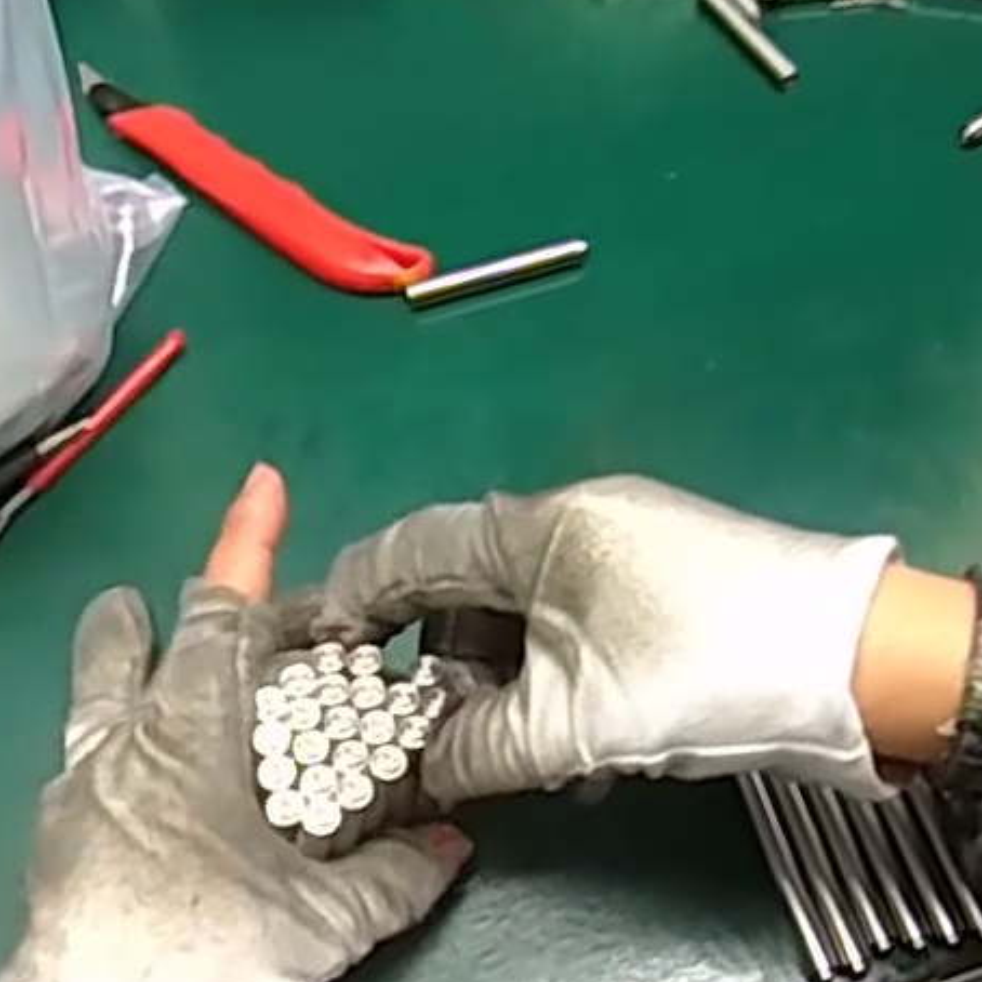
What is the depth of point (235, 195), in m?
0.460
